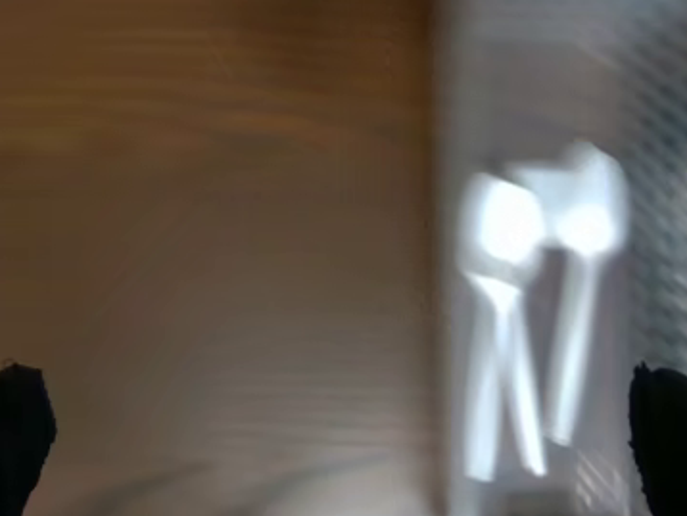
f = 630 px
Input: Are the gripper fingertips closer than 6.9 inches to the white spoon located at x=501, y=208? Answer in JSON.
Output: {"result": false}
